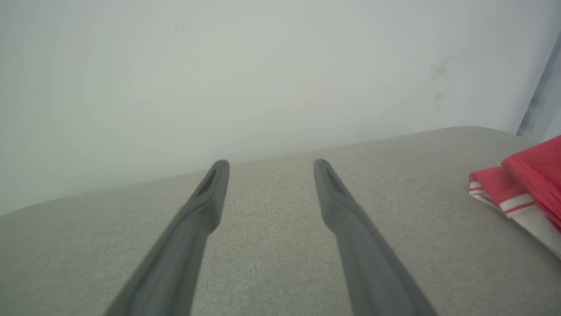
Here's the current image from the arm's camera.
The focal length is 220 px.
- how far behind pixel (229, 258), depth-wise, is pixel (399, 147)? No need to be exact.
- 21 cm
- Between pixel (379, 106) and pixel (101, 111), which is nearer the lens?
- pixel (101, 111)
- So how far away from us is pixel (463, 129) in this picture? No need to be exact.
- 52 cm
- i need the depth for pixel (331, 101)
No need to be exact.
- 62 cm
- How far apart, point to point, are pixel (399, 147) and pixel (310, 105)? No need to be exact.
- 26 cm
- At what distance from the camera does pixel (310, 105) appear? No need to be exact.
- 60 cm
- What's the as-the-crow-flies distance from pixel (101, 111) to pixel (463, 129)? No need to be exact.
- 88 cm
